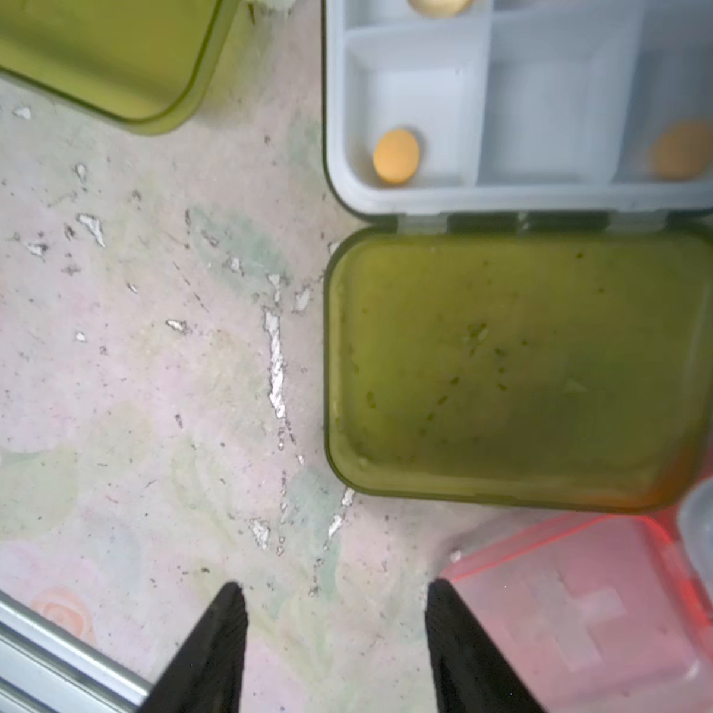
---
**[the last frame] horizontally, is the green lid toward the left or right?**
Right

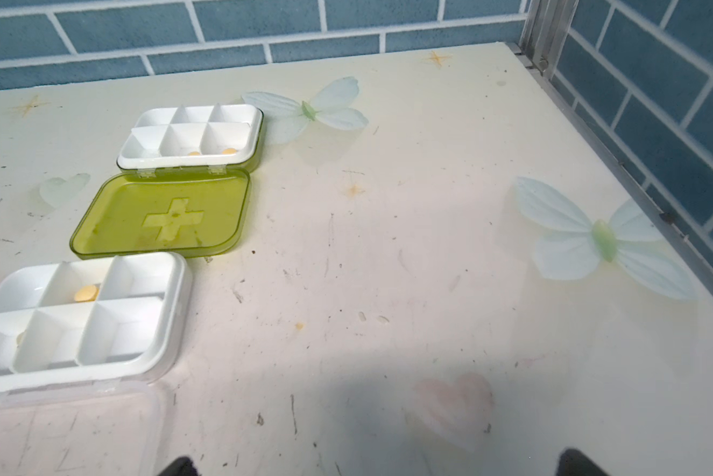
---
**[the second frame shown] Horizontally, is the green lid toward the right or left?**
Left

